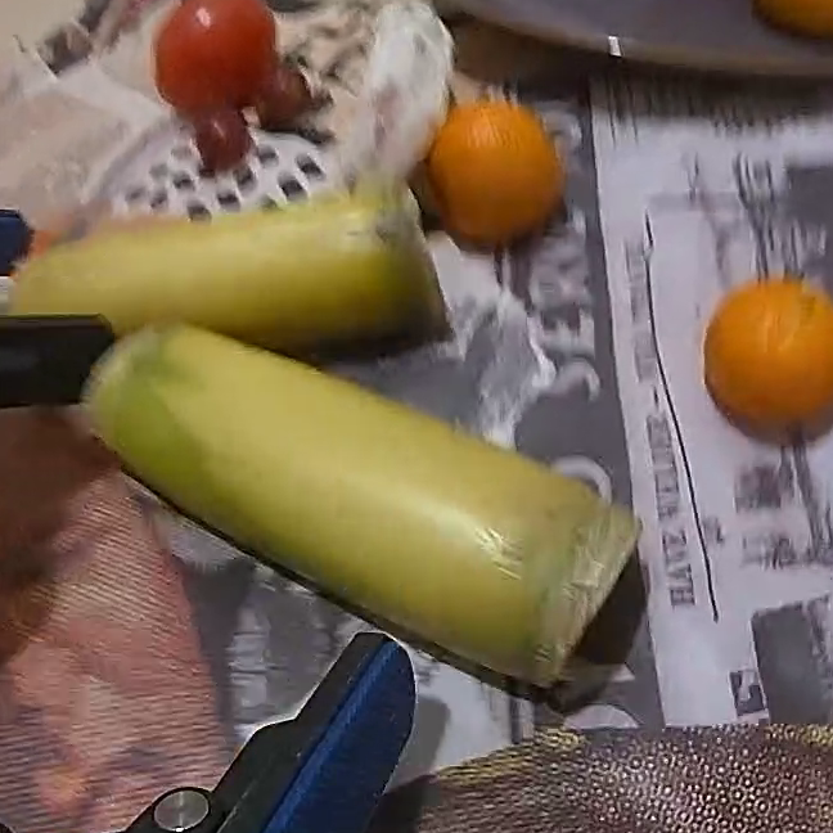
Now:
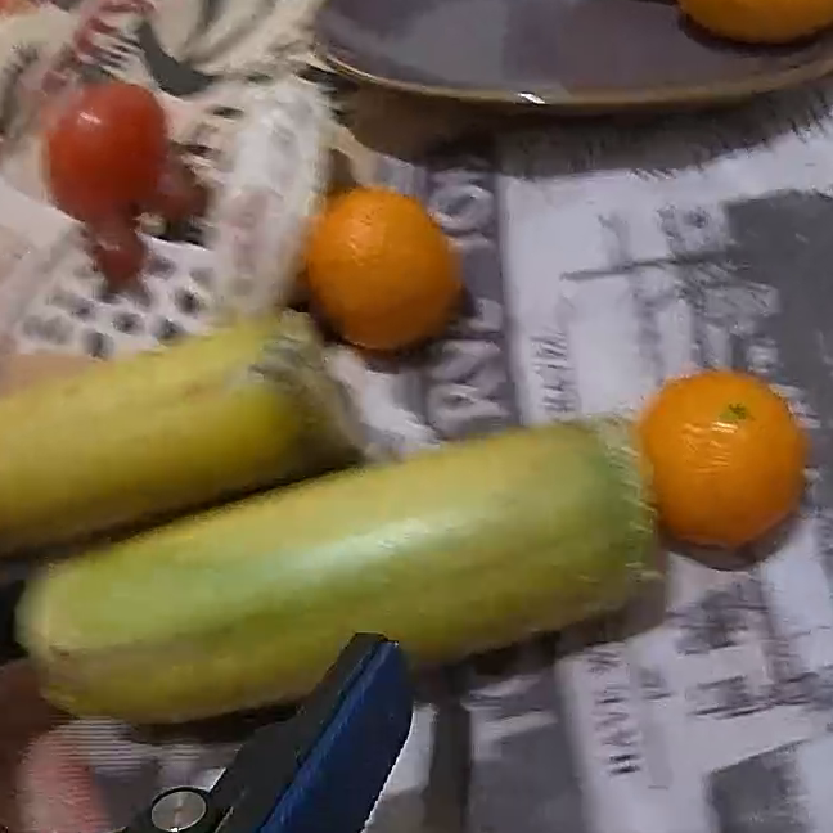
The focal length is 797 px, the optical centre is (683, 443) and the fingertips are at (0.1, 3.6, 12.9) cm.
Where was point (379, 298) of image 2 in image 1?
[494, 191]
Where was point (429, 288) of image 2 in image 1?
[537, 190]
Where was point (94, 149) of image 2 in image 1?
[206, 44]
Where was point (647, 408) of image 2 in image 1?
[714, 310]
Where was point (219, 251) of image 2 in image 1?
[340, 137]
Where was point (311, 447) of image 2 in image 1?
[412, 308]
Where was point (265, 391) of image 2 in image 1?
[380, 250]
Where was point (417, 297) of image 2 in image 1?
[525, 196]
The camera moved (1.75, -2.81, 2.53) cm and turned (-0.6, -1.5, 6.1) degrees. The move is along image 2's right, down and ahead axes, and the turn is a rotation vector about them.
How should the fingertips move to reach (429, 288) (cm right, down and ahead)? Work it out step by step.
Same point in image 1: (537, 190)
Lens distortion: small
With the camera's turn undone = (537, 190) rotated by (0.6, 1.5, -6.1) degrees = (532, 198)
Disparity in x = 532 - 429 = 103 px
Pixels from centre = 532 - 683 = -151 px
Depth = (focal length * move right - pixels from centre * move ahead) / disparity = (797 * 1.75 - (-151) * 2.53) / 103 = (1394.75 - (-382.03)) / 103 = 1776.78 / 103 = 17.3 cm
Right of the camera ≈ -5.8 cm
Down from the camera ≈ -3.5 cm
Offset = (right, down, depth) - fingertips = (-5.8, -3.5, 17.3) - (0.1, 3.6, 12.9) = (-5.9, -7.1, 4.4) cm
If I closed now, would that point be between the fingertips? no
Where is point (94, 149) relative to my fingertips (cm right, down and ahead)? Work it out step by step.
Same point in image 1: (206, 44)
Lens distortion: too large to triangulate
Depth by eye ≈ 19.1 cm
Right of the camera ≈ -19.0 cm
Down from the camera ≈ -9.5 cm
Offset = (right, down, depth) - fingertips = (-19.0, -9.5, 19.1) - (0.1, 3.6, 12.9) = (-19.1, -13.1, 6.2) cm
If I closed now, would that point be between the fingertips? no
